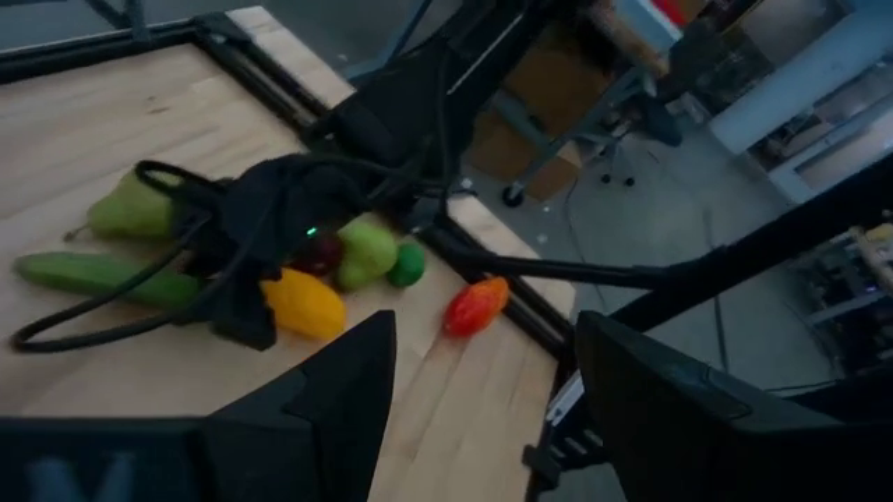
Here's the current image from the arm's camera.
Operator: Looking at this frame, should the TCP go left to align with the cucumber seen at (76, 272)? Reply YES or NO.
Robot: YES.
Operator: Forward gap along the gripper's axis between gripper tips and the cucumber seen at (76, 272)? Tell me briefly.
Robot: Close to 253 millimeters.
